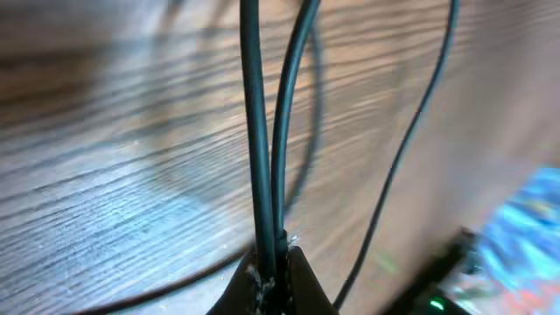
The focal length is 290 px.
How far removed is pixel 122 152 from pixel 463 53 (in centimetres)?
24.3

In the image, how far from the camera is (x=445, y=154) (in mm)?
274

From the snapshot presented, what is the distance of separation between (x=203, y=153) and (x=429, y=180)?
235 millimetres

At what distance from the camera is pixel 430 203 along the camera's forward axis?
0.300 metres

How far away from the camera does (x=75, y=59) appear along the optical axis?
0.085 m

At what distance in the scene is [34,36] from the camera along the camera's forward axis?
78mm

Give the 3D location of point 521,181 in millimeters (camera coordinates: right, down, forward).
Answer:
(456, 44, 533)

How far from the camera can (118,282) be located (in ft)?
0.402

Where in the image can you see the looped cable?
(252, 131)

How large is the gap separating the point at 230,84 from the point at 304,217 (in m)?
0.100

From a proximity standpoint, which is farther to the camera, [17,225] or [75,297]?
[75,297]

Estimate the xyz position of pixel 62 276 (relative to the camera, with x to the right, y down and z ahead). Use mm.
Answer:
(-84, 46, 108)

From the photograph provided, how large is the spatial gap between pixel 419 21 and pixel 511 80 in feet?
0.666

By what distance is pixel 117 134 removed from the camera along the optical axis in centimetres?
10.0

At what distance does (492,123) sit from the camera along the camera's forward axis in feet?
1.033

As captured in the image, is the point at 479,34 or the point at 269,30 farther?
the point at 479,34

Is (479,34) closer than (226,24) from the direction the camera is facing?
No

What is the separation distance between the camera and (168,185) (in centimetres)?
11.9
